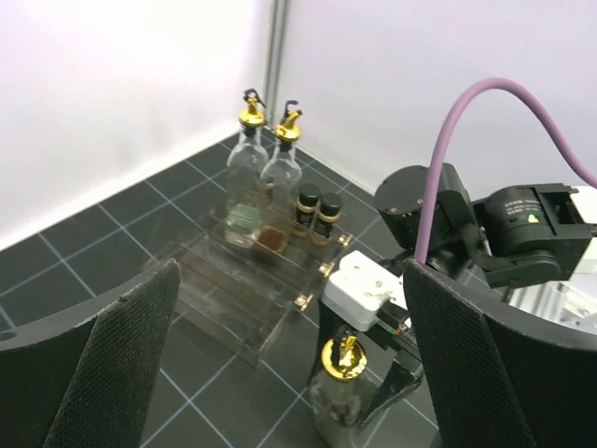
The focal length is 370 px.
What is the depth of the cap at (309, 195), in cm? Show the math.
Actual size ≈ 4.3 cm
Endpoints: (309, 183), (309, 206)
Apparent size = 206 - 183 = 23 px
Distance from the camera = focal length · actual size / apparent size = 370 · 4.3 / 23 = 69.2 cm
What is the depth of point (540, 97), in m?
0.61
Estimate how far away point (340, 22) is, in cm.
75.0
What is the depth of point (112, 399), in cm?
9.5
